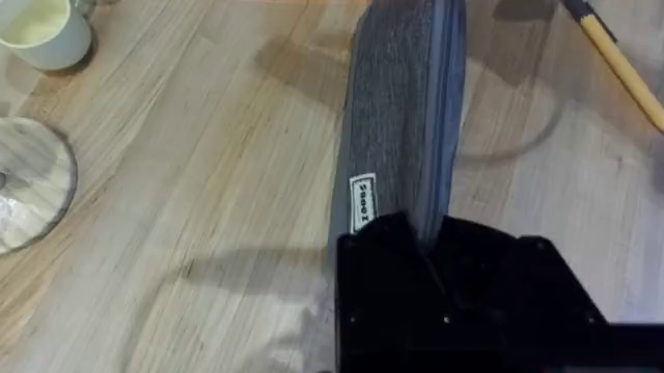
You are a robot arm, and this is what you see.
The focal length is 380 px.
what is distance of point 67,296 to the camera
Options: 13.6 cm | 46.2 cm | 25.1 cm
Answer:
25.1 cm
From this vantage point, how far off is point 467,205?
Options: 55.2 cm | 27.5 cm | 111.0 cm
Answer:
27.5 cm
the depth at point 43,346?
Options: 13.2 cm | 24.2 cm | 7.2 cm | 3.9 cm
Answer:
24.2 cm
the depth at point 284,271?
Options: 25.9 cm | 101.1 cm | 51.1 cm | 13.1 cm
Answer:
25.9 cm
